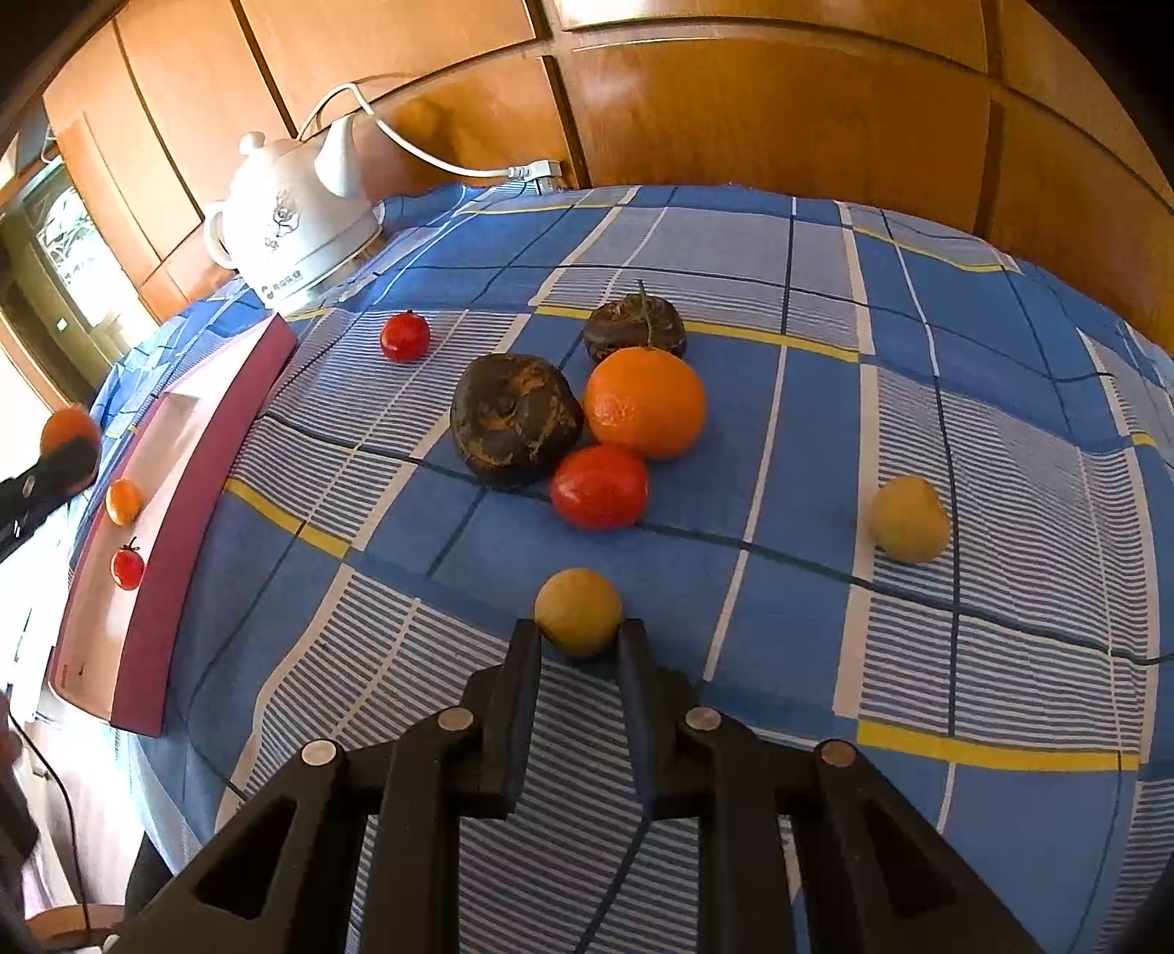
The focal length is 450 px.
(1) How far into the scene is the kettle, counting from the camera (centimeters)?
Solution: around 27.3 centimeters
(2) Identify the one closer to the camera: the red tomato seen at 601,485 or the small yellow fruit seen at 577,607.
Solution: the small yellow fruit
(3) Not the pixel distance, the real one: how far is the small yellow fruit seen at 577,607 from the kettle seen at 295,216 (centimeters)?
Solution: around 40.8 centimeters
(4) Quick check: width of the red tomato seen at 601,485 (centimeters)?
Solution: around 3.1 centimeters
